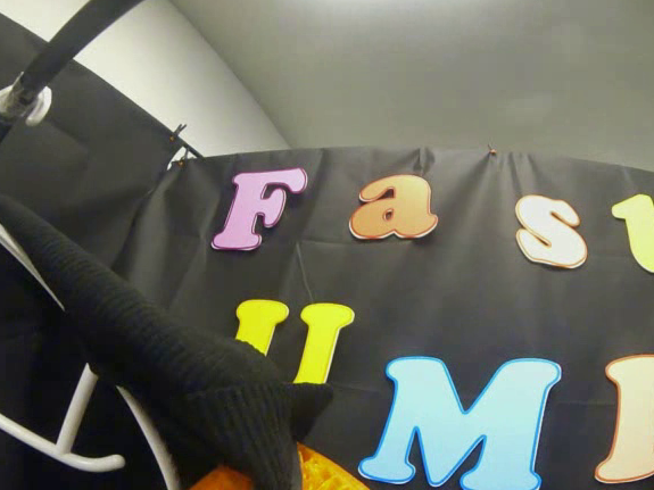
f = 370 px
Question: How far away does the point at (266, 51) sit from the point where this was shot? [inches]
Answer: 92.1 inches

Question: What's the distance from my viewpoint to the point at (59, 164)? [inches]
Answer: 37.9 inches

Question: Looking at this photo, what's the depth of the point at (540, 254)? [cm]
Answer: 74.2 centimetres

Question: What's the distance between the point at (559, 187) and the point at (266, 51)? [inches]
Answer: 91.3 inches

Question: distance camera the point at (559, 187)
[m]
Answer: 0.853 metres

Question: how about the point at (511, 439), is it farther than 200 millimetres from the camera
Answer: Yes

